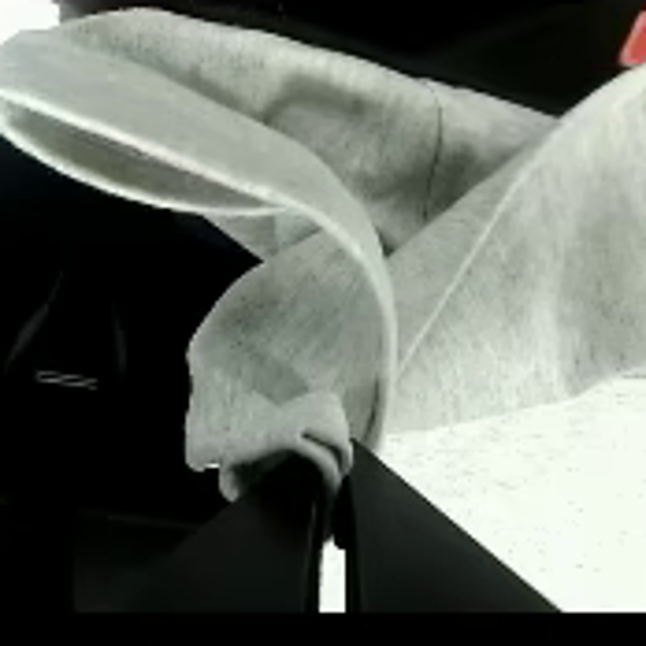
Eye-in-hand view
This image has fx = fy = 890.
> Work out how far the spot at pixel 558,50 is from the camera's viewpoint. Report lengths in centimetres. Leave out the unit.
24.3
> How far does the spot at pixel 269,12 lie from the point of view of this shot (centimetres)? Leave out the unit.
22.6
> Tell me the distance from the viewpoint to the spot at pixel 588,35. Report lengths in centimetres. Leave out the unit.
24.3
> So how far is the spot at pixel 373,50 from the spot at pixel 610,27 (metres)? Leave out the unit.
0.067
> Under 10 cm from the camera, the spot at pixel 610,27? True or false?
False
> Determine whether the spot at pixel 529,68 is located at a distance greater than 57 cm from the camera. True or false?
False
